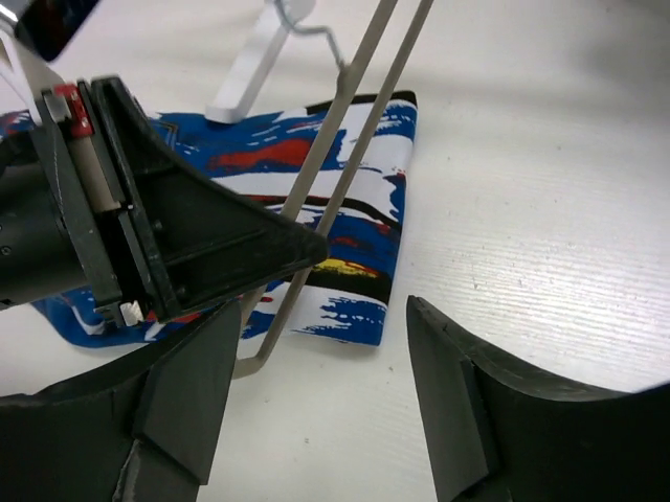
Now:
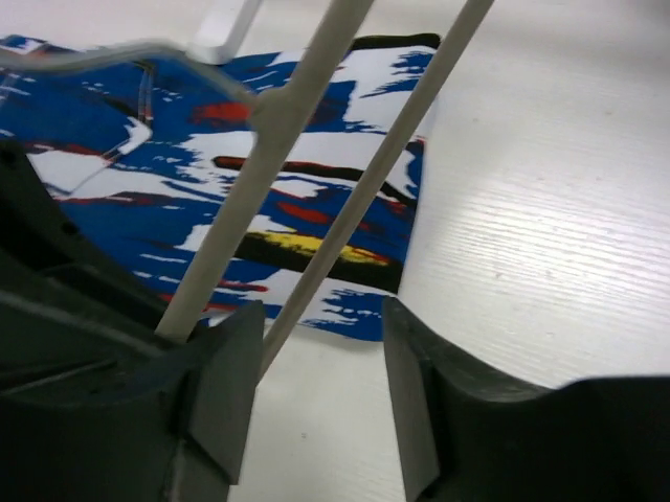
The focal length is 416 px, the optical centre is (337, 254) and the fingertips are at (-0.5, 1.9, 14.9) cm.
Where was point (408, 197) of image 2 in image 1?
[392, 220]
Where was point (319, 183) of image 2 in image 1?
[316, 211]
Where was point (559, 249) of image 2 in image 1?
[527, 261]
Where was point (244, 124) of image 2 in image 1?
[251, 168]
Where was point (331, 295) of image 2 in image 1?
[328, 302]
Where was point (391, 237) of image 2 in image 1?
[379, 254]
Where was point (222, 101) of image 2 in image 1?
[233, 152]
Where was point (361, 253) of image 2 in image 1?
[353, 266]
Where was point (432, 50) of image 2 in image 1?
[408, 103]
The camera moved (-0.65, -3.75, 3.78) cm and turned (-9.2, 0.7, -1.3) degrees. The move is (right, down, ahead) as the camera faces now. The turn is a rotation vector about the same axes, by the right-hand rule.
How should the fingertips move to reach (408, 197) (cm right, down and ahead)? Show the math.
Match in image 1: (392, 220)
Lens distortion: small
With the camera's turn undone = (392, 220) rotated by (9.2, -0.7, 1.3) degrees = (390, 153)
Shift in y = 153 - 197 = -44 px
Pixels from centre = 153 - 254 = -101 px
Depth = (focal length * move down - pixels from centre * move ahead) / shift = (416 * (-3.75) - (-101) * 3.78) / (-44) = (-1560 - (-381.78)) / (-44) = -1178.22 / (-44) = 26.8 cm
Right of the camera = (x - centre x) * depth / focal length = (408 - 337) * 26.8 / 416 = 4.6 cm
Down from the camera = (y - centre y) * depth / focal length = (197 - 254) * 26.8 / 416 = -3.7 cm
Offset = (right, down, depth) - fingertips = (4.6, -3.7, 26.8) - (-0.5, 1.9, 14.9) = (5.1, -5.6, 11.9) cm
Between the fingers? no
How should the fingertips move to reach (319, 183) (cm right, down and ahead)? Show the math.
Match in image 1: (316, 211)
Lens distortion: small
With the camera's turn undone = (316, 211) rotated by (9.2, -0.7, 1.3) degrees = (312, 141)
Shift in y = 141 - 183 = -42 px
Pixels from centre = 141 - 254 = -113 px
Depth = (focal length * move down - pixels from centre * move ahead) / shift = (416 * (-3.75) - (-113) * 3.78) / (-42) = (-1560 - (-427.14)) / (-42) = -1132.86 / (-42) = 27.0 cm
Right of the camera = (x - centre x) * depth / focal length = (319 - 337) * 27.0 / 416 = -1.2 cm
Down from the camera = (y - centre y) * depth / focal length = (183 - 254) * 27.0 / 416 = -4.6 cm
Offset = (right, down, depth) - fingertips = (-1.2, -4.6, 27.0) - (-0.5, 1.9, 14.9) = (-0.7, -6.5, 12.1) cm
Between the fingers? no
